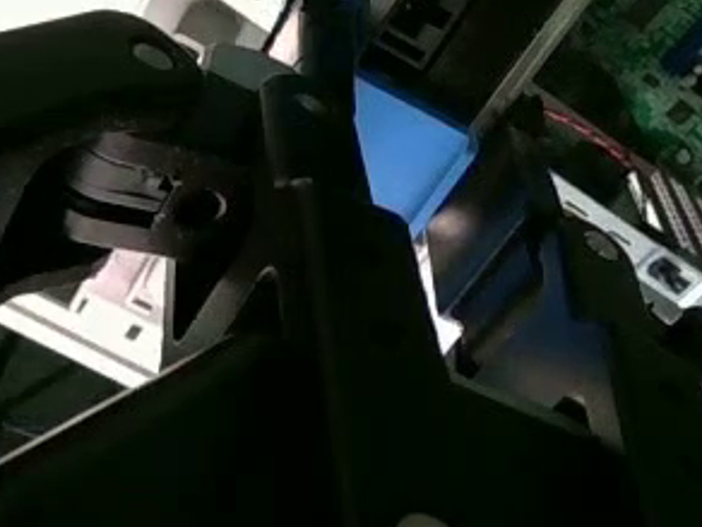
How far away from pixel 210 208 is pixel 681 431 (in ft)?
0.19

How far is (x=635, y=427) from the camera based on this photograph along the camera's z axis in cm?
9.1

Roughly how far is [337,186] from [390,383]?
0.03m

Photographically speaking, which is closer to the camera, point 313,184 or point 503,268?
point 313,184

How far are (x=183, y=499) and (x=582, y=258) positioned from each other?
68 mm

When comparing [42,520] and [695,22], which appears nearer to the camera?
[42,520]

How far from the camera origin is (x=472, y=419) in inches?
3.41

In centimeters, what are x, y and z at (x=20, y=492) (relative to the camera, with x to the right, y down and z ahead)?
(-2.2, 1.5, 6.5)

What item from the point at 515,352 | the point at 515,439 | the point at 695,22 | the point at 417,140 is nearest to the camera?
the point at 515,439

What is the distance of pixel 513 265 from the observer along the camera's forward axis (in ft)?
0.42

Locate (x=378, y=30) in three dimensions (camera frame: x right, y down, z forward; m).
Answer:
(0.004, -0.036, 0.144)

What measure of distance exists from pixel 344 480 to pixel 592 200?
1.002ft

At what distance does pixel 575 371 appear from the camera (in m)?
0.10

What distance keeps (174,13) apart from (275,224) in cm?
43.1

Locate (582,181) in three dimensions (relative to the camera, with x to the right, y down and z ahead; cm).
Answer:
(8.8, -3.1, 36.1)

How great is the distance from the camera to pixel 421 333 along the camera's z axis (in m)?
0.09

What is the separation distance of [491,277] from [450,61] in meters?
0.04

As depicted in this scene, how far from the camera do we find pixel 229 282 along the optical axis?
4.07 inches

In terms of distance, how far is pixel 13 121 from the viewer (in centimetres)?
8.7

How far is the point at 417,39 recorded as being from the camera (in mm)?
145

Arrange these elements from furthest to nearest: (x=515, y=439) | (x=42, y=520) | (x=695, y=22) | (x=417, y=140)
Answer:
(x=695, y=22) → (x=417, y=140) → (x=515, y=439) → (x=42, y=520)

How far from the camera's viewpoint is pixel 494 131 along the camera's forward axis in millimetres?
150
